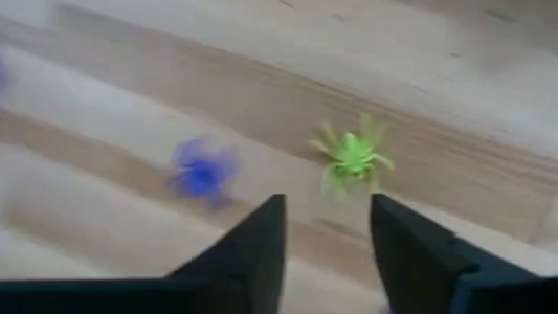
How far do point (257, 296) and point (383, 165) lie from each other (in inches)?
3.59

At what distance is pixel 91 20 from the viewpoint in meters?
0.151

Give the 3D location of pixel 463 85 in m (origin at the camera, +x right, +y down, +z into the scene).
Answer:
(0.073, -0.028, 0.128)

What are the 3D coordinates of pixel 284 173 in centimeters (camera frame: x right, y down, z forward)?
(0.3, 0.7, 14.7)

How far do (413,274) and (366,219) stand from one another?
0.072 m

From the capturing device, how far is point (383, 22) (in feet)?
0.426

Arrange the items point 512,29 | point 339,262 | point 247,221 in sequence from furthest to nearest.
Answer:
point 339,262 → point 512,29 → point 247,221

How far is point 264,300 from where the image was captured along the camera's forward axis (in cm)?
7.2

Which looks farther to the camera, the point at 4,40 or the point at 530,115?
the point at 4,40

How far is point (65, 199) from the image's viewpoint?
16.8 cm

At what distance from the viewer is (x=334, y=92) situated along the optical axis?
13.8 cm

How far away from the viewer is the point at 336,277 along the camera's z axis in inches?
5.94

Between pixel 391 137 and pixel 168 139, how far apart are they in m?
0.097

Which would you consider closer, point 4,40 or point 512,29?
point 512,29

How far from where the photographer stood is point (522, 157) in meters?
0.129

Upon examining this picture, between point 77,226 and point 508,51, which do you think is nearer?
point 508,51

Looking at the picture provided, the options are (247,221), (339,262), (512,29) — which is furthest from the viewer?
(339,262)

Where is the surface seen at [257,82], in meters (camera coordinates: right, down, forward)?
(-0.009, -0.031, 0.143)

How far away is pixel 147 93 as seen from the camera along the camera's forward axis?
0.499 feet

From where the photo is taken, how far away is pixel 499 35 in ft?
0.403

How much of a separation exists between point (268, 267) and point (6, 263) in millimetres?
174

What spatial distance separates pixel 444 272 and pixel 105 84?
0.153 meters

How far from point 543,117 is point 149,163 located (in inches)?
6.55
